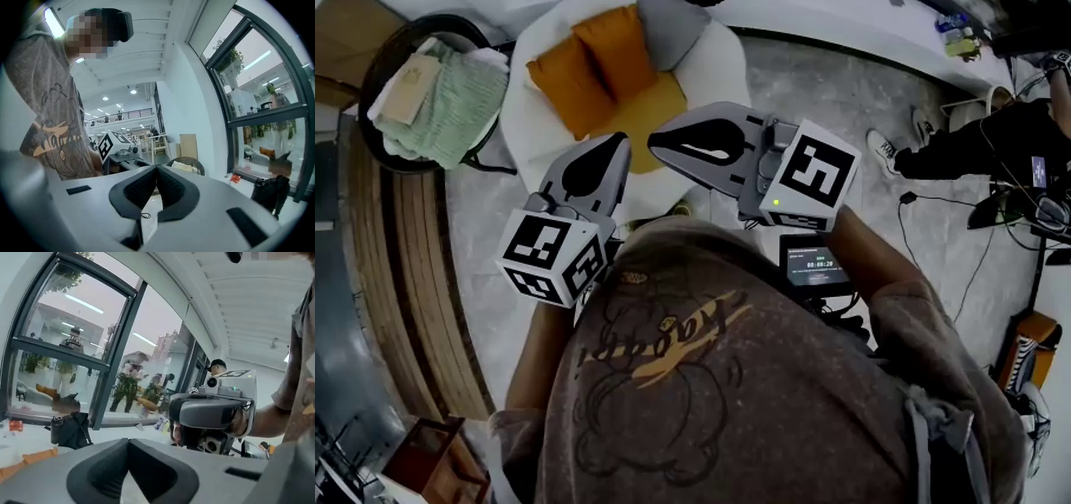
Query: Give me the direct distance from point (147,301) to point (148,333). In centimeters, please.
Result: 37.6
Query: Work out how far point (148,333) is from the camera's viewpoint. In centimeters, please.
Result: 131.1
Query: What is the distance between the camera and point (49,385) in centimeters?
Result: 65.9
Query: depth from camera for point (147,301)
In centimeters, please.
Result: 118.1
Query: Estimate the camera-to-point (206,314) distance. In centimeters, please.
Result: 197.8
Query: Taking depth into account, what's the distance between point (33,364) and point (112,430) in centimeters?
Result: 107.6
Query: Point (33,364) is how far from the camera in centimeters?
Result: 52.2
